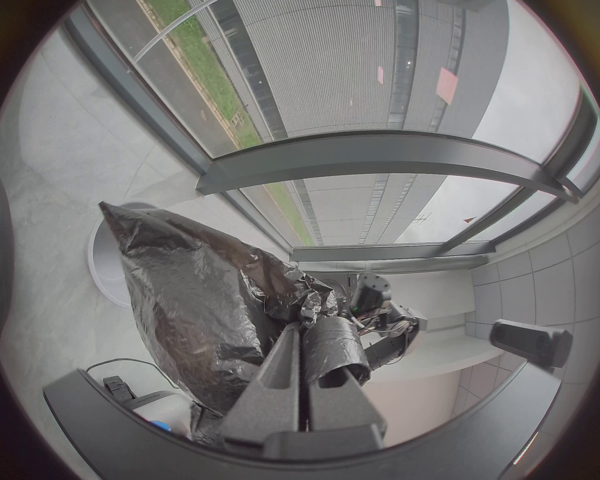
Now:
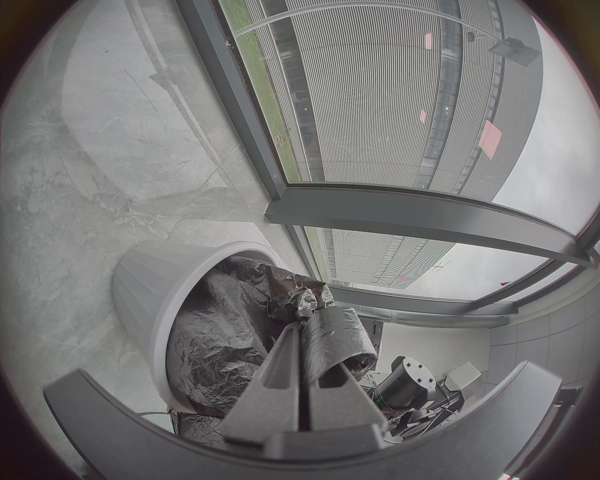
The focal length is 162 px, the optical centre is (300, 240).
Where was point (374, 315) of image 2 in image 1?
[348, 269]
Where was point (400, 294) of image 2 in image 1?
[371, 245]
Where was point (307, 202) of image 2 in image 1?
[225, 170]
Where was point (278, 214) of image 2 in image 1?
[209, 185]
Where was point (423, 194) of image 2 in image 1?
[327, 135]
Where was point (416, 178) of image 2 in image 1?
[310, 122]
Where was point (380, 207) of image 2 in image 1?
[282, 156]
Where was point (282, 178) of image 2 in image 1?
[204, 155]
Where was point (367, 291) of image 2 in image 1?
[336, 247]
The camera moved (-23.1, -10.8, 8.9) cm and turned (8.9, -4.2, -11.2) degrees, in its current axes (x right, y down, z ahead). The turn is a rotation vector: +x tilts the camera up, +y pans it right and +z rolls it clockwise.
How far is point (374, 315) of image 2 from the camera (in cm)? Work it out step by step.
In image 1: (348, 269)
Lens distortion: too large to triangulate
Estimated depth ~ 165.8 cm
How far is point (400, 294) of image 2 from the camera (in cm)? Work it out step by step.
In image 1: (371, 245)
Lens distortion: too large to triangulate
Estimated depth ~ 144.3 cm
